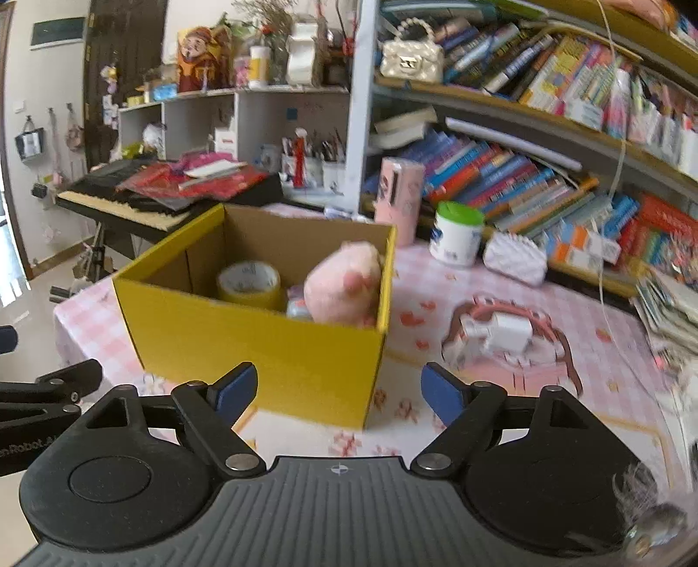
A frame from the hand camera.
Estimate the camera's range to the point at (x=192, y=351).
10.4 in.
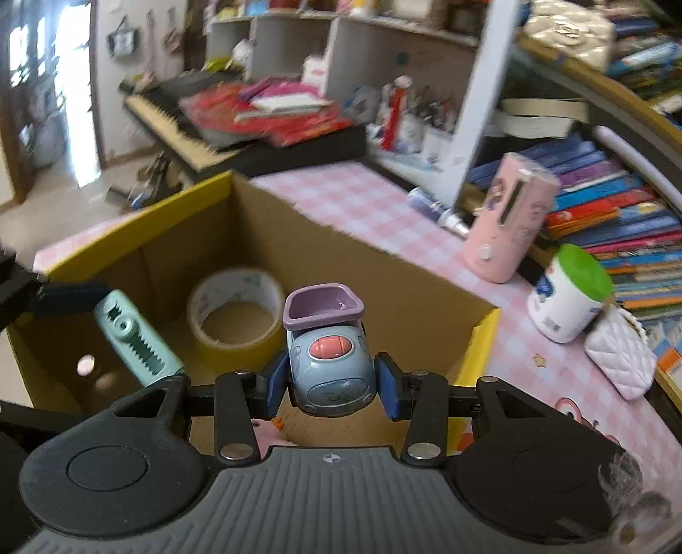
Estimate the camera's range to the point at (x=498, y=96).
15.0 in.
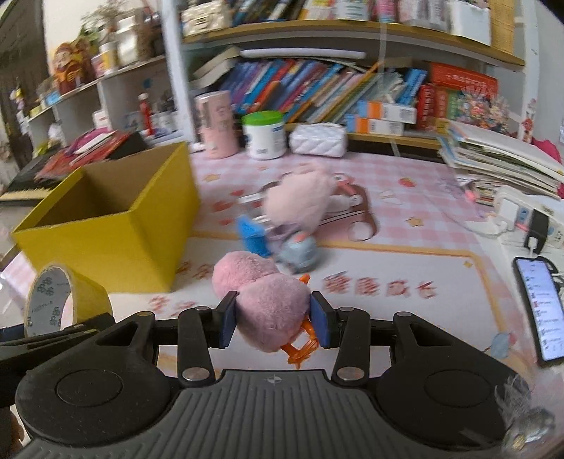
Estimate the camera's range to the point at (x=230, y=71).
25.6 in.
